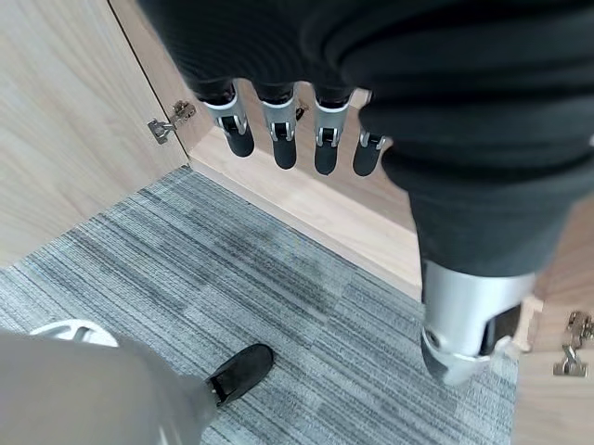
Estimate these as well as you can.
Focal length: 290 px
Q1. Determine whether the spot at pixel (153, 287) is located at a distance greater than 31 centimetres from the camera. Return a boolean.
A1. True

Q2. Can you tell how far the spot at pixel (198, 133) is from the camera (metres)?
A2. 0.626 metres.

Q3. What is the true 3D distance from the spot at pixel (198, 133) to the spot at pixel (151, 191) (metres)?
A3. 0.164 metres.

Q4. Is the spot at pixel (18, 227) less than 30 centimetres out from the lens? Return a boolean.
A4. False

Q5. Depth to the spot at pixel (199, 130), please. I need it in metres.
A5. 0.621 metres.

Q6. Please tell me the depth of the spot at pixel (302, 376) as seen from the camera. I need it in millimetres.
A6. 528 millimetres.

